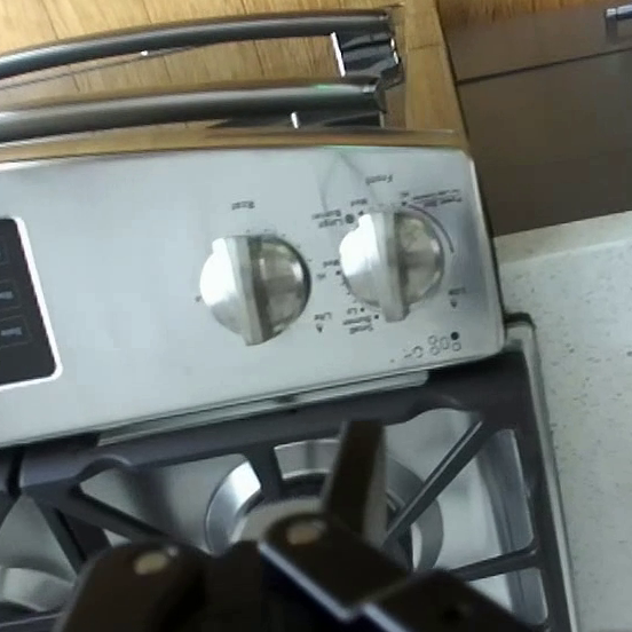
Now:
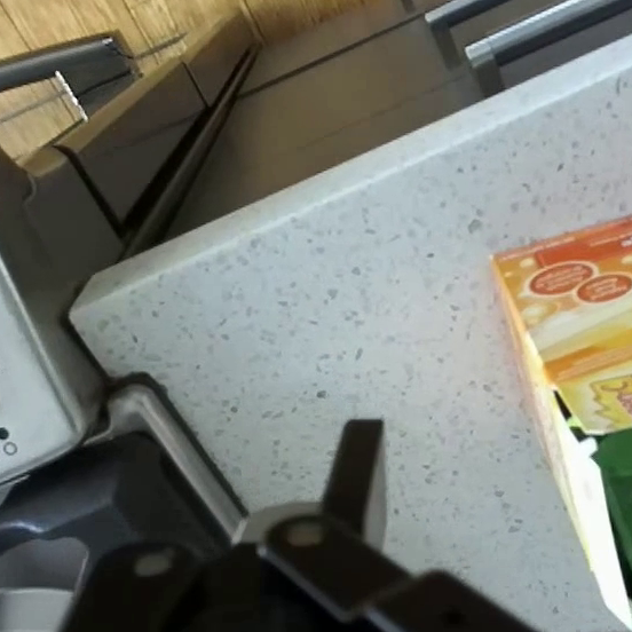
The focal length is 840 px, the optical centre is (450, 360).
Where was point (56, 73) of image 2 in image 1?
[332, 34]
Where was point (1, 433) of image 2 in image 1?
[454, 335]
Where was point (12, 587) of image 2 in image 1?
hidden
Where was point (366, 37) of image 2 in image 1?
[575, 56]
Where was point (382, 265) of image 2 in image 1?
out of view
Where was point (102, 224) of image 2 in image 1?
hidden
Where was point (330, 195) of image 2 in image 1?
out of view
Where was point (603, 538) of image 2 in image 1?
out of view
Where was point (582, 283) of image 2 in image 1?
out of view
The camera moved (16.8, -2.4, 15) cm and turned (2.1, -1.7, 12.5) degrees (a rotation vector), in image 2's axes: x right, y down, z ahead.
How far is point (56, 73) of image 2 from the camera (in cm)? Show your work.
Same point in image 1: (332, 34)
Lens distortion: small
Corrected for the turn = (332, 34) rotated by (-2.1, 1.7, -12.5) degrees = (295, 100)
Shift in x = 295 − 56 = 239 px
Pixels from centre = 295 − 450 = -155 px
Depth = (focal length × move right − pixels from centre × move ahead) ÷ shift = (840 × 16.8 − (-155) × 15) ÷ 239 = (14112 − (-2325)) ÷ 239 = 16437 ÷ 239 = 68.8 cm
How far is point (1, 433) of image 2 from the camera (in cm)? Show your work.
Same point in image 1: (454, 335)
Lens distortion: small
Corrected for the turn = (454, 335) rotated by (-2.1, 1.7, -12.5) degrees = (477, 363)
Shift in x = 477 − 1 = 476 px
Pixels from centre = 477 − 450 = 27 px
Depth = (focal length × move right − pixels from centre × move ahead) ÷ shift = (840 × 16.8 − 27 × 15) ÷ 476 = (14112 − 405) ÷ 476 = 13707 ÷ 476 = 28.8 cm
